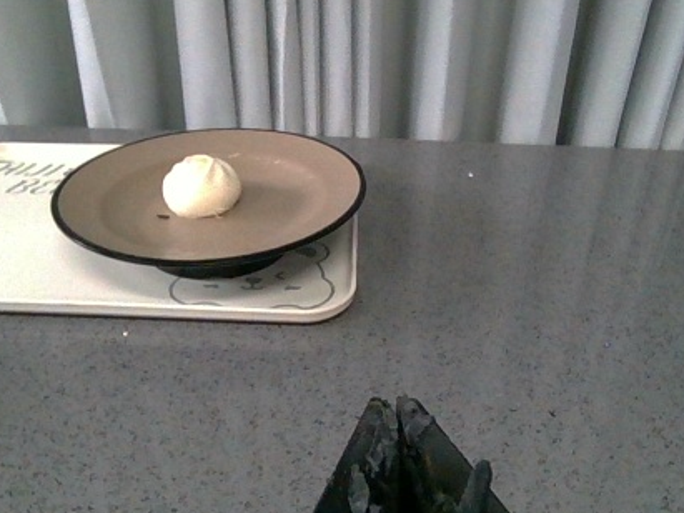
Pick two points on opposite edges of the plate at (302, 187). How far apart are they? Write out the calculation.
True span ≈ 21.2 cm
Opposite edges: (52, 203), (360, 203)
Apparent span = 360 − 52 = 308 px
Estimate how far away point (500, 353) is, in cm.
39.6
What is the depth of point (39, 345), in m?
0.396
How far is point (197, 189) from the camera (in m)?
0.476
